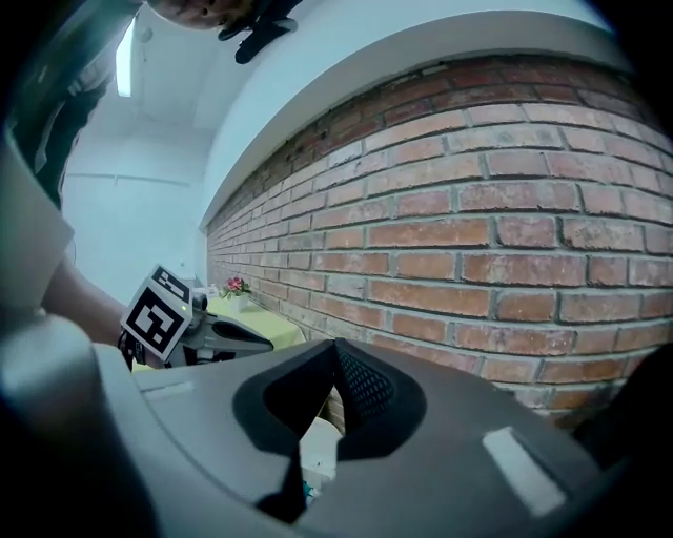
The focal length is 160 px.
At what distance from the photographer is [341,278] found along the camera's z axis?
392 millimetres

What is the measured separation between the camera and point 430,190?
257mm

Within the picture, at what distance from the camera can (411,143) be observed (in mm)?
270

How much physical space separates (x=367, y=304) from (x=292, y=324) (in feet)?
0.995

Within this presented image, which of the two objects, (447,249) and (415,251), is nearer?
(447,249)

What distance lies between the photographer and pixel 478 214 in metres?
0.206

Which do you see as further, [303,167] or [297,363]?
[303,167]

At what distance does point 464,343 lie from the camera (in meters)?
0.218

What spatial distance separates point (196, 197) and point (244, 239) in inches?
87.68

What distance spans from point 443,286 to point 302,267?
38.3 centimetres

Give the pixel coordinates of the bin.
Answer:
[314, 454]

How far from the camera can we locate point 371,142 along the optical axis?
32.9 centimetres

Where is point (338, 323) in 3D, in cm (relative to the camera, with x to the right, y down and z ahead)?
(0.3, 15.7, 40.0)

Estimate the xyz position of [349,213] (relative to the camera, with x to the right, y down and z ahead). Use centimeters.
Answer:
(3.1, -11.9, 37.4)

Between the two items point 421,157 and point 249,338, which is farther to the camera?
point 421,157

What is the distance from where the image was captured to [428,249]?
0.264m

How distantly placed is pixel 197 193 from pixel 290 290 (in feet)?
9.137

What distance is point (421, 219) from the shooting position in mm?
271
